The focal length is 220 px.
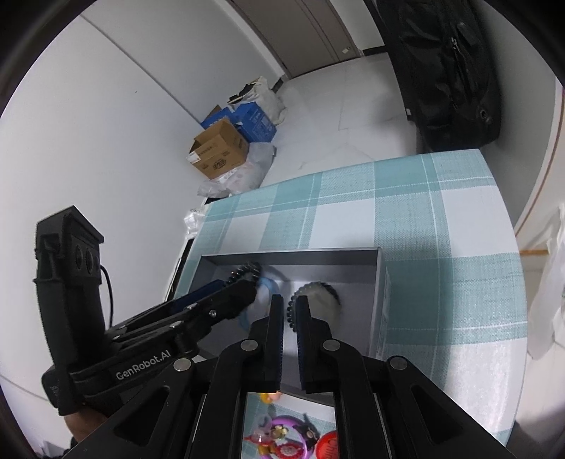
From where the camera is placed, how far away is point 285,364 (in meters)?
0.18

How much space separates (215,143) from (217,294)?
100.9 centimetres

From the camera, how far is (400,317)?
5.91 inches

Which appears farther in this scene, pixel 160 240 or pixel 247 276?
pixel 160 240

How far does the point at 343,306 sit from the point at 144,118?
1.25 meters

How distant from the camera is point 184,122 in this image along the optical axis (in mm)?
1024

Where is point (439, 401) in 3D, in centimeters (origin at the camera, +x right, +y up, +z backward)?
(4.6, -4.8, -4.1)

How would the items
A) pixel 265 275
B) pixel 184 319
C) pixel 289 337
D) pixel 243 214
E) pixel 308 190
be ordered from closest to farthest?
1. pixel 184 319
2. pixel 289 337
3. pixel 265 275
4. pixel 308 190
5. pixel 243 214

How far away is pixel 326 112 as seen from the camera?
1169mm

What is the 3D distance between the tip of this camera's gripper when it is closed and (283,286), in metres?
0.09

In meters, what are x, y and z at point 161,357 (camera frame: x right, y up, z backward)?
(-0.063, -0.056, -0.084)

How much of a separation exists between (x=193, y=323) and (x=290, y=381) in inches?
4.39

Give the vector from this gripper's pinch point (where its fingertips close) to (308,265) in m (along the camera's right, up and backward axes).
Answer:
(0.015, 0.020, -0.045)

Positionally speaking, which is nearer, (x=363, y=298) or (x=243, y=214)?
(x=363, y=298)

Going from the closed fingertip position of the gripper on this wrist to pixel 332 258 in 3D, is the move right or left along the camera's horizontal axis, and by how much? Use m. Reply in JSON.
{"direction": "right", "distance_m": 0.030}

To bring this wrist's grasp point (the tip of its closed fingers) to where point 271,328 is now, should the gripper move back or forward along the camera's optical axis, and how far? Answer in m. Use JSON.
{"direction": "back", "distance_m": 0.039}

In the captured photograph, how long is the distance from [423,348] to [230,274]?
20.2 cm

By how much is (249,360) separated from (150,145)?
1.20m

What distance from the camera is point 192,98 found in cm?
105.2

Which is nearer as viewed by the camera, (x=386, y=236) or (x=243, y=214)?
(x=386, y=236)

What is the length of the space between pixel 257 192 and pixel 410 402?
32.6 centimetres

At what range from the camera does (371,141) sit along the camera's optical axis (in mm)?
861

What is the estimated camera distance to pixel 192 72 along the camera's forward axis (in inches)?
39.92

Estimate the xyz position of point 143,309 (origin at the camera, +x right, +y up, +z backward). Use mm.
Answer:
(-716, -319, -865)

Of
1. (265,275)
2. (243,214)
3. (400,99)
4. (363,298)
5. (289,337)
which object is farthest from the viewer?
(400,99)

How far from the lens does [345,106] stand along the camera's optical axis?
3.642 feet

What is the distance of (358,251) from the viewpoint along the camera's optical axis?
132mm
